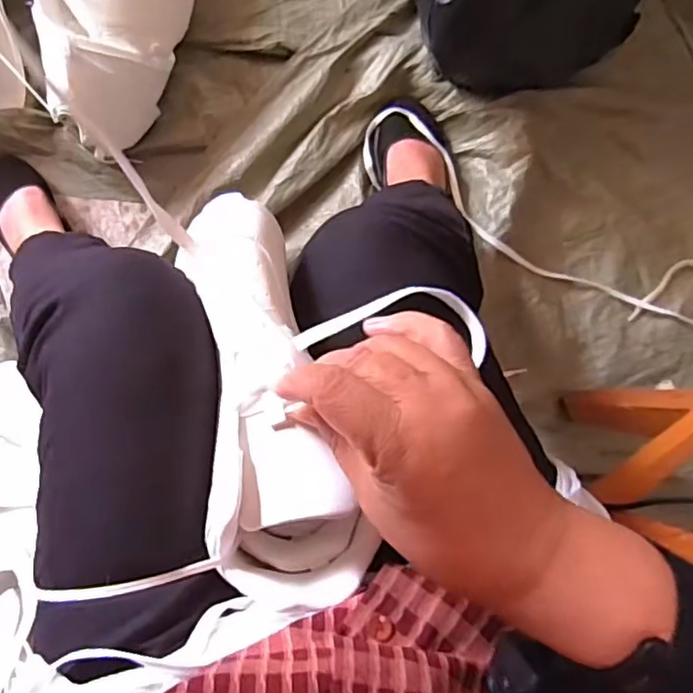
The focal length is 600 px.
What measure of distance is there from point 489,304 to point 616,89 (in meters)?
0.349

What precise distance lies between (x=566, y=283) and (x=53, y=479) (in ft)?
2.555

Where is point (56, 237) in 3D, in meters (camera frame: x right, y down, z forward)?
(-0.323, -0.121, 0.608)

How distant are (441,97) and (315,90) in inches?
6.63

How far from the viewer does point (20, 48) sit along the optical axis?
0.729 meters

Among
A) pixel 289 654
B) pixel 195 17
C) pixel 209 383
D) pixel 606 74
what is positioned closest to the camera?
pixel 289 654

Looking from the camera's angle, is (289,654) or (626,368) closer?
(289,654)

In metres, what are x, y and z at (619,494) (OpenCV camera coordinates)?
(0.242, 0.138, 0.645)

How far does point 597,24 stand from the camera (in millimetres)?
861

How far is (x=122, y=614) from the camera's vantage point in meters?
0.315

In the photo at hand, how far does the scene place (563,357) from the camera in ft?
2.931

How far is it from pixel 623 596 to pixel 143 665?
22.6cm

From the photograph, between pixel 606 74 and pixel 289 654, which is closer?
pixel 289 654

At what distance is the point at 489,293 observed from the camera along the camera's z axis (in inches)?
33.87

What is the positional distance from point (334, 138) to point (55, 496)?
0.638 m

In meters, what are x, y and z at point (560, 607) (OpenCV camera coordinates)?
(0.081, 0.106, 0.274)

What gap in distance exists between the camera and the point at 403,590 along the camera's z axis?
33.4 centimetres

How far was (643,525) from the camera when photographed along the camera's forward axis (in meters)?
0.544

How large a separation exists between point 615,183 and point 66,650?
896 mm

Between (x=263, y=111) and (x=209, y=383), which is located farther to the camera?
(x=263, y=111)

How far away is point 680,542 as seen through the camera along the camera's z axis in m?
0.501

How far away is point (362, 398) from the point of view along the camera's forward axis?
0.849 ft

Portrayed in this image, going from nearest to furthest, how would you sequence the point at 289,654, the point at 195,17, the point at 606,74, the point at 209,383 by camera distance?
the point at 289,654, the point at 209,383, the point at 195,17, the point at 606,74
